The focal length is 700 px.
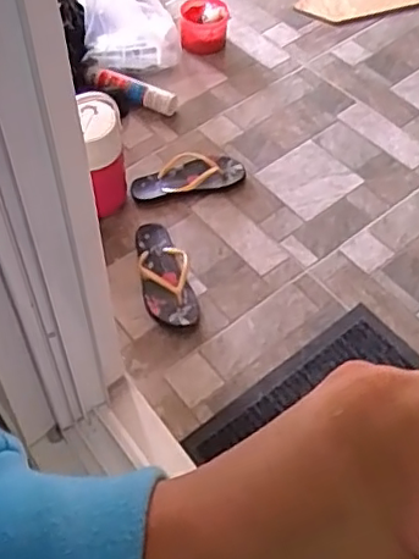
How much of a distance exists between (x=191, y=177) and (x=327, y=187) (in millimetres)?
282

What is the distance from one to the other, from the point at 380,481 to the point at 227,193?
1.263 metres

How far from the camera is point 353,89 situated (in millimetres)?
1667

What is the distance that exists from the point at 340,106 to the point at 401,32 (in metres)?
0.390

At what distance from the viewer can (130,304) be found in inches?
49.96

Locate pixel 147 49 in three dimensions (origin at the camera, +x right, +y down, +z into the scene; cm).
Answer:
(-15.3, -57.3, 167.1)

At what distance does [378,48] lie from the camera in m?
1.776

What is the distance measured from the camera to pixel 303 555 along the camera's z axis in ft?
0.596

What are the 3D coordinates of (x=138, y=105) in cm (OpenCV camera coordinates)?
(-16.3, -40.5, 157.6)

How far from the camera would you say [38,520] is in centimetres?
19.6

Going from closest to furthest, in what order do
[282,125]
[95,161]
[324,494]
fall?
1. [324,494]
2. [95,161]
3. [282,125]

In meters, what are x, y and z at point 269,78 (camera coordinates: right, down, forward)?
(0.148, -0.494, 1.685)

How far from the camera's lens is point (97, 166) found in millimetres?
1232

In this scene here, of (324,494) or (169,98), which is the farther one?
(169,98)

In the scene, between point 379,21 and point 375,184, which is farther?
point 379,21

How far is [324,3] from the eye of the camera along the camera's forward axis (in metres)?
1.906

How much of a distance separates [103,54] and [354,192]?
67.3cm

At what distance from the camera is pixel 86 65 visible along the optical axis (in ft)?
5.203

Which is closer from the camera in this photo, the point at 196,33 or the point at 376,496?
the point at 376,496

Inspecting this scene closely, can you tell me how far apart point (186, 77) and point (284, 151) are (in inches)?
13.37

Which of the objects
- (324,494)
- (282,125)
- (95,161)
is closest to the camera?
(324,494)

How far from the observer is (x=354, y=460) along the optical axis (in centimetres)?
18.6

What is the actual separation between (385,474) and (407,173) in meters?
1.387
